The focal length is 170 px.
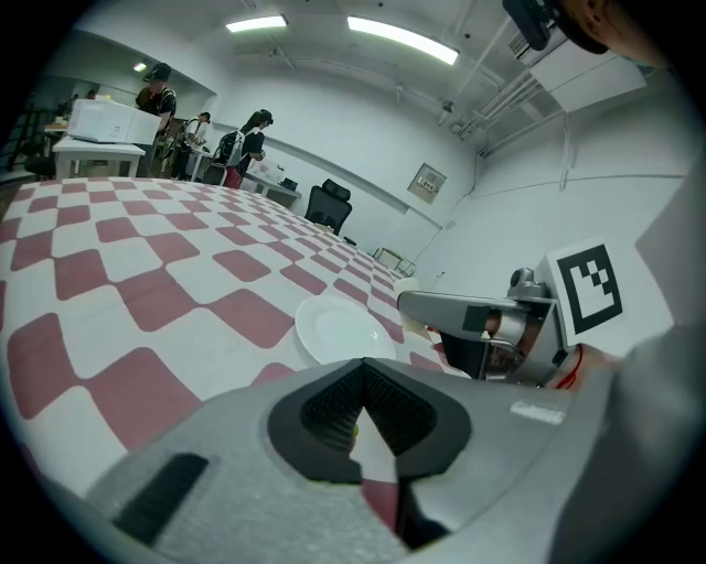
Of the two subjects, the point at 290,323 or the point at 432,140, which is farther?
the point at 432,140

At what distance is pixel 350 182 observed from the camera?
101.18 inches

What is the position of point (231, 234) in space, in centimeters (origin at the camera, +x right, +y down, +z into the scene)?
(-26.2, -9.7, 29.4)

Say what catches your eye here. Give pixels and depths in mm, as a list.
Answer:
- plate (335, 326): 234 mm

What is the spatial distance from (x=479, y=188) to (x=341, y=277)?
286.6 cm

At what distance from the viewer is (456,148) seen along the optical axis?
2108 millimetres

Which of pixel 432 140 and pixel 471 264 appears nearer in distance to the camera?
pixel 471 264

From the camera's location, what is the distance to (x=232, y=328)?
14.2 centimetres

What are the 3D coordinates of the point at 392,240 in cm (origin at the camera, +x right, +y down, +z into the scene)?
(60.5, -67.3, 275.3)

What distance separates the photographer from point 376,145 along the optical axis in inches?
89.11

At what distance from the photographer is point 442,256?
7.268 feet

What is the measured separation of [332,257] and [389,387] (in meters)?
0.455

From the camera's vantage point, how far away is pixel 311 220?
5.622ft

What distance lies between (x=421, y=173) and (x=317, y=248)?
8.925 feet

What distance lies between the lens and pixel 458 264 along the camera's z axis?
5.899 ft

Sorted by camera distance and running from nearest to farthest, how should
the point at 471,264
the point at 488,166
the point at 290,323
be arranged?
the point at 290,323
the point at 471,264
the point at 488,166

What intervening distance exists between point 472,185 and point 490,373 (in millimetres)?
3297

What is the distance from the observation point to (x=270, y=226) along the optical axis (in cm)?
45.9
